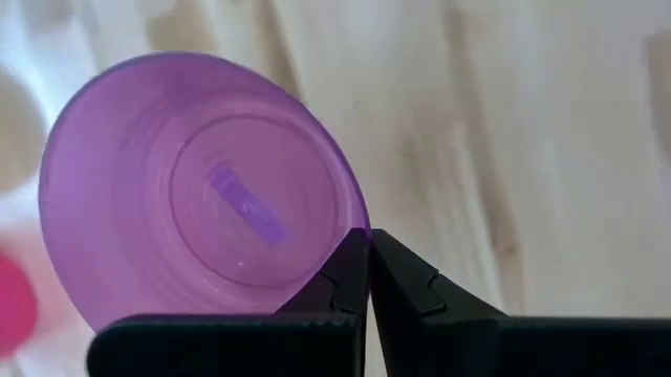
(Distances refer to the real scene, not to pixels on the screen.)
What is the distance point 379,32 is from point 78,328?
323mm

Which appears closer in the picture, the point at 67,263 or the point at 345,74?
the point at 67,263

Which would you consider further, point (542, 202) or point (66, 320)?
point (66, 320)

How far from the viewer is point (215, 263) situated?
147 mm

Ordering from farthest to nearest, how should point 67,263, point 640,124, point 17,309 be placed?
1. point 17,309
2. point 640,124
3. point 67,263

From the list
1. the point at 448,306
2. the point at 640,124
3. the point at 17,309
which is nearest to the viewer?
the point at 448,306

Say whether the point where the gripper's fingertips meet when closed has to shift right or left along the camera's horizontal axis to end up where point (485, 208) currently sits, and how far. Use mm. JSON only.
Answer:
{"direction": "right", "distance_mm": 80}

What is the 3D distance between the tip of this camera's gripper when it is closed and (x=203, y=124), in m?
0.085

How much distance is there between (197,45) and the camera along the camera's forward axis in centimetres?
21.4

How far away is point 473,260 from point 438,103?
3.92 inches

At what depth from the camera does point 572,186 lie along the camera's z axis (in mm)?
195

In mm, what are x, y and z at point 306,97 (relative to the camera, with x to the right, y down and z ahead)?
(-19, -58, 210)

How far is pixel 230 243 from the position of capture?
146 mm

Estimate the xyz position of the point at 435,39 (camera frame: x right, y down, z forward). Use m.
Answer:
(0.055, -0.087, 0.192)

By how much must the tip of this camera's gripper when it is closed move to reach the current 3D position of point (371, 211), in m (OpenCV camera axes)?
(0.011, -0.007, 0.108)

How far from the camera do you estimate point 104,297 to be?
0.135 metres

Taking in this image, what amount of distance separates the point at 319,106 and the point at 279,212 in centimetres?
9.2

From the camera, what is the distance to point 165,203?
142 mm

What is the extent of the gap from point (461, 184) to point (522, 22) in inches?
3.71

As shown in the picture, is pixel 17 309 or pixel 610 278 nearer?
pixel 610 278

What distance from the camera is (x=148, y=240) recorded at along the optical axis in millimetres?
141

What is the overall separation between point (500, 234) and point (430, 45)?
4.72 inches

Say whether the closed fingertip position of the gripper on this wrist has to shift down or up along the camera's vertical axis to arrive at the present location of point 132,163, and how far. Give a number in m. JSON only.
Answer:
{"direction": "up", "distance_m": 0.030}

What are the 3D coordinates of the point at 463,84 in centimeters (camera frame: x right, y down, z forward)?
(7.2, -6.2, 19.4)

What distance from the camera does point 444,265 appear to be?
0.712ft

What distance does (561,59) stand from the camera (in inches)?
7.21

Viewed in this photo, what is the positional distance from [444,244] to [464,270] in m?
0.022
